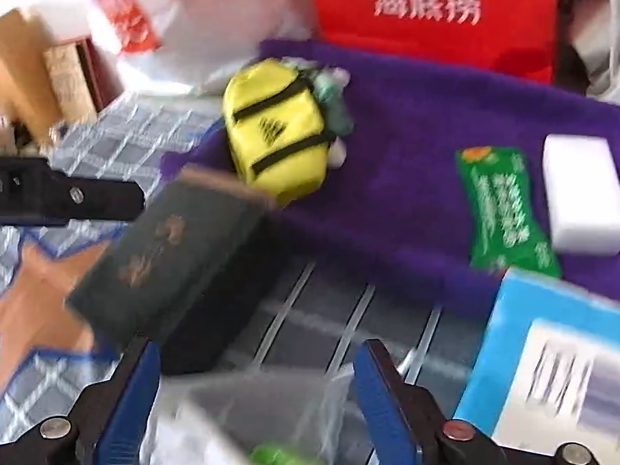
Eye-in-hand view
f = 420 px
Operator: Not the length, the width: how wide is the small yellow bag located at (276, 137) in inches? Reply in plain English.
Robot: 2.8 inches or so.
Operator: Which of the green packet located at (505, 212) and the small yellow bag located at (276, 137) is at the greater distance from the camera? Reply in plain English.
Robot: The farther one is the small yellow bag.
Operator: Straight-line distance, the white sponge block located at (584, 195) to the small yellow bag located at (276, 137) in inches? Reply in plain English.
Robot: The distance is about 8.4 inches.
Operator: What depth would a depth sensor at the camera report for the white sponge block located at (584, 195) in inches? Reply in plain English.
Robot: Depth: 7.9 inches.
